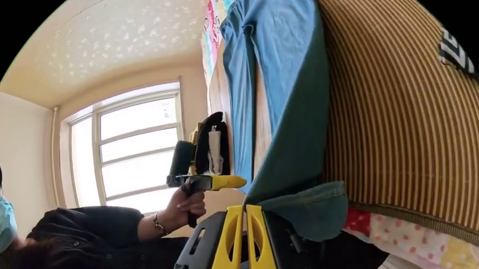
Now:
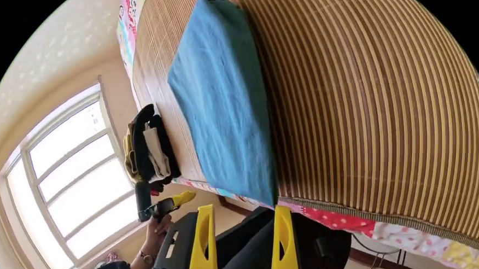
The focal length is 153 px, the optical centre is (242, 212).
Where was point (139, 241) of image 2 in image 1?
hidden
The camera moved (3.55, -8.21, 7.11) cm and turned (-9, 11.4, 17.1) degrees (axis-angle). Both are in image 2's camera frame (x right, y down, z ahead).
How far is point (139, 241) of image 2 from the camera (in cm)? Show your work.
In image 1: hidden, so can't triangulate
Estimated depth ≈ 155.8 cm
